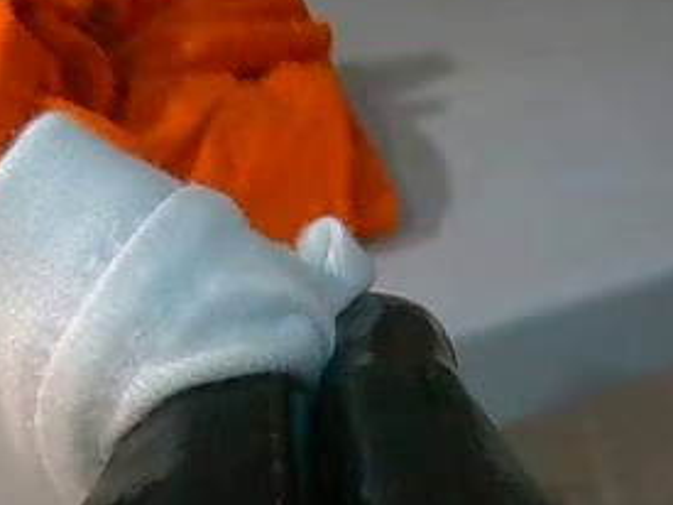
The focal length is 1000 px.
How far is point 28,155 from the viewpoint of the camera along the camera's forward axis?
88 mm

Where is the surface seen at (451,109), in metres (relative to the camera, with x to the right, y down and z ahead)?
(0.054, -0.068, 0.484)

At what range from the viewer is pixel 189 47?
1.362 ft

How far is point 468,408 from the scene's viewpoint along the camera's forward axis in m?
0.074

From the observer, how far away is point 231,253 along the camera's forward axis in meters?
0.082

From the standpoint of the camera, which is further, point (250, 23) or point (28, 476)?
point (250, 23)

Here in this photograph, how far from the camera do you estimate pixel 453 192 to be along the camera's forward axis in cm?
39.8

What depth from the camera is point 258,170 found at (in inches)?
14.11

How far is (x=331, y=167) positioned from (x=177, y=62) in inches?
3.79

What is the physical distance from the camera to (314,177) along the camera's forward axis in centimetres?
36.0

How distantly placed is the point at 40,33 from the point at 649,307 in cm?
25.1

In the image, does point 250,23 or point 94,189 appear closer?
point 94,189

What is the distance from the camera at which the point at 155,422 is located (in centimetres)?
7.1

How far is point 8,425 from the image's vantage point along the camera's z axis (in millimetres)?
87

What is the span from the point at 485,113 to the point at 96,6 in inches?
7.22

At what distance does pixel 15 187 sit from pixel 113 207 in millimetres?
10

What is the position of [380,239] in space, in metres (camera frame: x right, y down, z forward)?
(0.015, -0.005, 0.368)

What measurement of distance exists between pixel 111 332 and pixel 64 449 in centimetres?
1.1

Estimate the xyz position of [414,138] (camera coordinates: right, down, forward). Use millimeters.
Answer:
(34, -51, 455)

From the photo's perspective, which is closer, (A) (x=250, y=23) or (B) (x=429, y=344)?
(B) (x=429, y=344)
